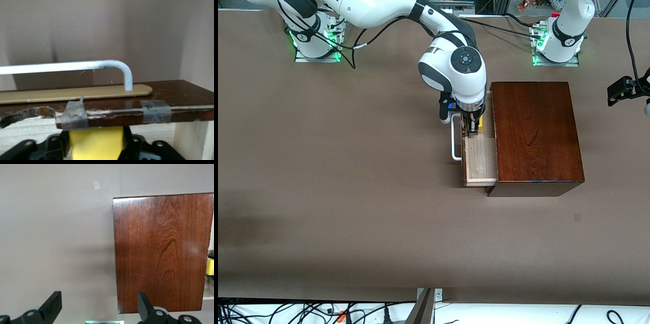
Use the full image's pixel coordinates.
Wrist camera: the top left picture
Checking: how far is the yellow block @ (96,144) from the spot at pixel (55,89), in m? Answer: 0.073m
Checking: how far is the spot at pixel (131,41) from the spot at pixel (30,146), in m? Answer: 0.231m
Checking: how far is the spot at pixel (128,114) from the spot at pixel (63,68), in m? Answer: 0.072m
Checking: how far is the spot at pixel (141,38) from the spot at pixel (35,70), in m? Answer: 0.207m
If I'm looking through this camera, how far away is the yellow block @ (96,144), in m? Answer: 0.124m
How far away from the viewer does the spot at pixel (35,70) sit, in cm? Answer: 12.1cm
